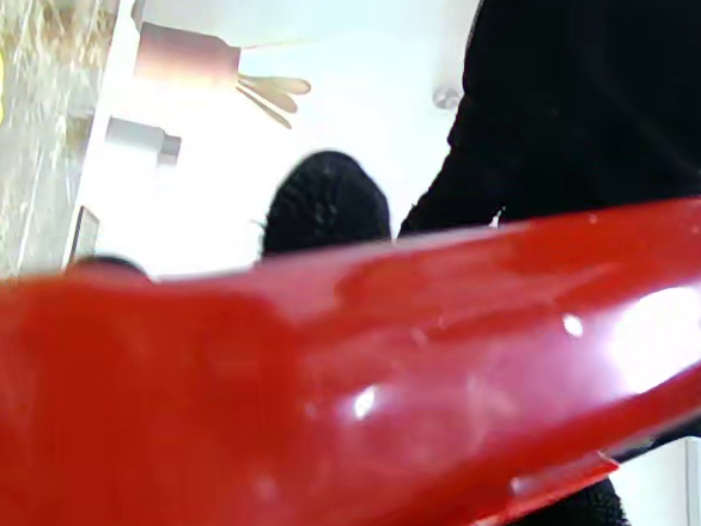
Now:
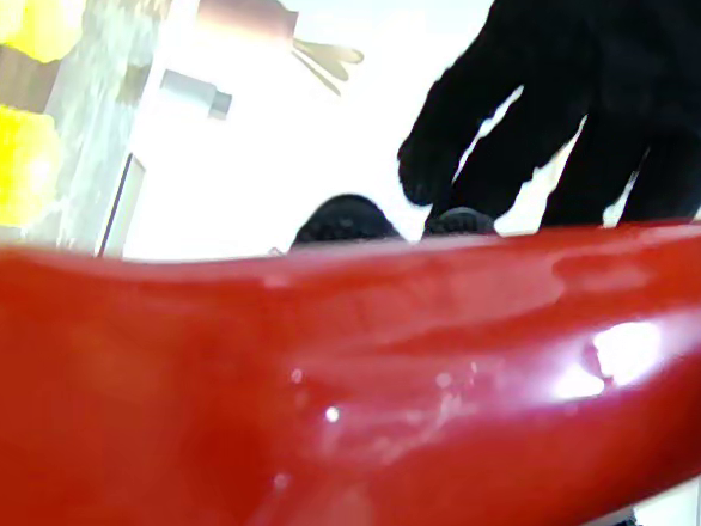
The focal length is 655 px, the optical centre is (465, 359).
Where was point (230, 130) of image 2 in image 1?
[181, 175]
